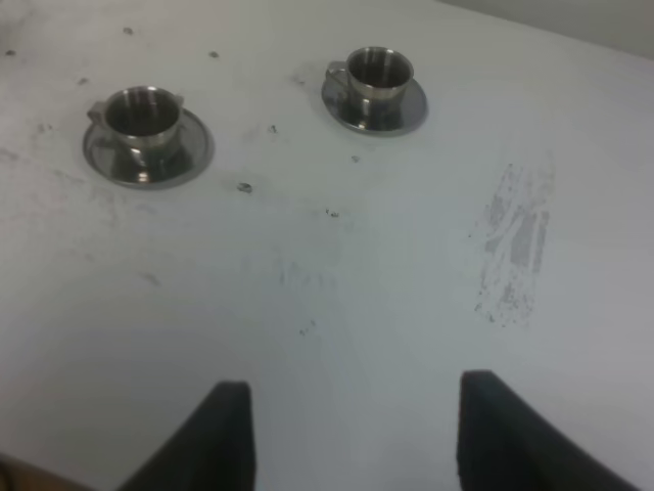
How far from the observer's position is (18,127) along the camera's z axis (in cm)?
49.2

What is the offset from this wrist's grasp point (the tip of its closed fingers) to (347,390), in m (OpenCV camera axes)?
(0.009, 0.058, 0.263)

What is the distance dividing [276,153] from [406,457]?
10.22 inches

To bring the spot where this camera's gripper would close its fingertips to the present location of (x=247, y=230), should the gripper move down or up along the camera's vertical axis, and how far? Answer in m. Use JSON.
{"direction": "up", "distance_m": 0.041}

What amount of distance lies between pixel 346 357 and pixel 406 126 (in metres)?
0.232

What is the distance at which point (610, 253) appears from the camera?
0.477 meters

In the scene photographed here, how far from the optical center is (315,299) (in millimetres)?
422

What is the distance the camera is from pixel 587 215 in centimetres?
50.0

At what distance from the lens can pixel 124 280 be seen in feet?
1.360

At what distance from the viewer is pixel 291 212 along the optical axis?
468mm

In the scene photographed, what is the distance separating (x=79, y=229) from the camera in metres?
0.437

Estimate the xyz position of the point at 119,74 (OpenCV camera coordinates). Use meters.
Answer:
(-0.183, -0.150, 0.545)

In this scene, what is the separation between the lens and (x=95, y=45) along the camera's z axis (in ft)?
1.859

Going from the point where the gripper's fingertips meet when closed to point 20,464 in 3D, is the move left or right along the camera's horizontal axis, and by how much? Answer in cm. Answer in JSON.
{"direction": "left", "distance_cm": 16.0}

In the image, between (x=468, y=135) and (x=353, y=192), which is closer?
(x=353, y=192)

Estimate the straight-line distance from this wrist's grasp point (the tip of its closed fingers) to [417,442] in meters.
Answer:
0.267

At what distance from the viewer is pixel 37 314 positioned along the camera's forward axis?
0.392 meters

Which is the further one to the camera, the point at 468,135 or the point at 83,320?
the point at 468,135

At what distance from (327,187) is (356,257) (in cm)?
7.1

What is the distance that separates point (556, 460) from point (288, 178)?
0.404 m

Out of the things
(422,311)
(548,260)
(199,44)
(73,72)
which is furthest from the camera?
(199,44)

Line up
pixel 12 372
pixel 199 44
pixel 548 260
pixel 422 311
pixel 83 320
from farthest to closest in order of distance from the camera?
pixel 199 44 → pixel 548 260 → pixel 422 311 → pixel 83 320 → pixel 12 372

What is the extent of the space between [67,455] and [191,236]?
14.19 inches

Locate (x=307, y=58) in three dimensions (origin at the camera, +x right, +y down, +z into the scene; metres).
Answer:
(-0.021, -0.177, 0.591)

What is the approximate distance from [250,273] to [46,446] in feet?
0.525

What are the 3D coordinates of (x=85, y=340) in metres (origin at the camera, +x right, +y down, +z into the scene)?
(-0.150, 0.057, 0.385)
